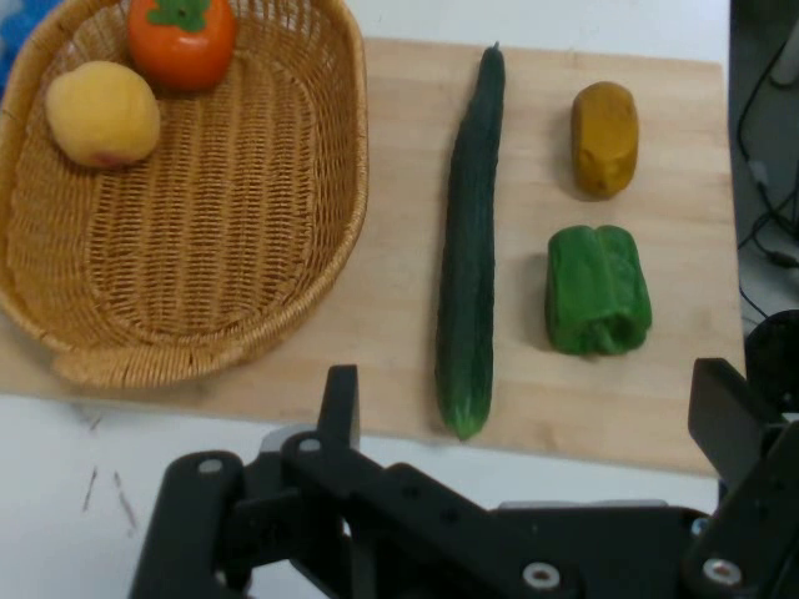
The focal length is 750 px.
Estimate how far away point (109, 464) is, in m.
0.519
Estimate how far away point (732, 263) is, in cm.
56.7
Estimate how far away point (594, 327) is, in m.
0.496
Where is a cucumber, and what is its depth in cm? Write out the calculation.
Position in the image: (465, 336)
Opposite edges: (445, 240), (494, 242)
Size in pixels = sqrt((494 - 445)**2 + (242 - 240)**2) = 49 px
Physical size ~ 3.5 cm
Distance = focal length * physical size / size in pixels = 750 * 3.5 / 49 = 53.6 cm
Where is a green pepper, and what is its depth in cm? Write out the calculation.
Position in the image: (597, 298)
Opposite edges: (598, 228), (598, 352)
Size in pixels = 352 - 228 = 124 px
Physical size ~ 8.4 cm
Distance = focal length * physical size / size in pixels = 750 * 8.4 / 124 = 50.8 cm
